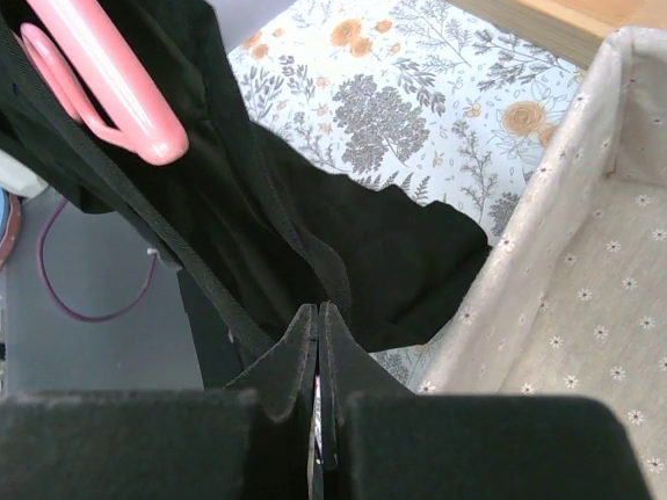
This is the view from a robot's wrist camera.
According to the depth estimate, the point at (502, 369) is 14.2 inches from the camera.
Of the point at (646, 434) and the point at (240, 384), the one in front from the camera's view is the point at (240, 384).
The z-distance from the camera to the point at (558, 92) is 18.2 inches.
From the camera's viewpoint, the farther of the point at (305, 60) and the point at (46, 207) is the point at (46, 207).
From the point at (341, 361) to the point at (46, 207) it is 35.4 inches.
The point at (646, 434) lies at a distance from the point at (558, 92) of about 12.7 inches.
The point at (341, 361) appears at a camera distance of 3.7 inches.
